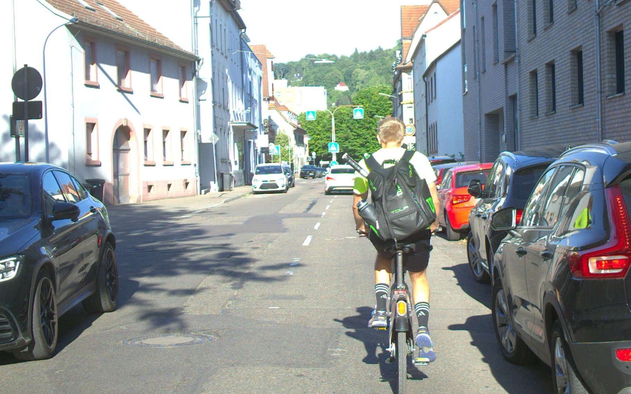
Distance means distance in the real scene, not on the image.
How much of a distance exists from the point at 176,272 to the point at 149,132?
33.6 metres

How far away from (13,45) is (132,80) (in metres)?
6.79

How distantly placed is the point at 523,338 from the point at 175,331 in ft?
11.1

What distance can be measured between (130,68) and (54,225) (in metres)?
38.7

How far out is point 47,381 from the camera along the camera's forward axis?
339 inches

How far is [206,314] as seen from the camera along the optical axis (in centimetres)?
1218

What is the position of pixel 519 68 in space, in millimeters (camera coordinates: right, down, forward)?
(6334, -3958, 36776)

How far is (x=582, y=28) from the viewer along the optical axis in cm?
2609

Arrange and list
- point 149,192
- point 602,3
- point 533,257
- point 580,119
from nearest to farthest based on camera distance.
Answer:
point 533,257
point 602,3
point 580,119
point 149,192

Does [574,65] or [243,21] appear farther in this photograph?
[243,21]

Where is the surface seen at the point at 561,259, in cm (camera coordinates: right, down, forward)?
(137, 35, 661)

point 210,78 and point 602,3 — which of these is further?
point 210,78

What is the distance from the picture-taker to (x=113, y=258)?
482 inches

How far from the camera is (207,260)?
60.8 ft

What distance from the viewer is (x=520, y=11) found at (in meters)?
37.1

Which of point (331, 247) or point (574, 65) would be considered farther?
point (574, 65)

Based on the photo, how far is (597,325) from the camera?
19.5 ft

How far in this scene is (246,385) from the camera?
823cm

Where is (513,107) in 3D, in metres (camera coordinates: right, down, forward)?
(6.54, -2.95, 39.14)

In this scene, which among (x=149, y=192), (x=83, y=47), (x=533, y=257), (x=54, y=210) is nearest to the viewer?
(x=533, y=257)

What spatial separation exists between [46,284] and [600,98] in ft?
56.6

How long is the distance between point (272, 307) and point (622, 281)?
704 cm

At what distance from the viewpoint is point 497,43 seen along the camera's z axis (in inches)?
1647
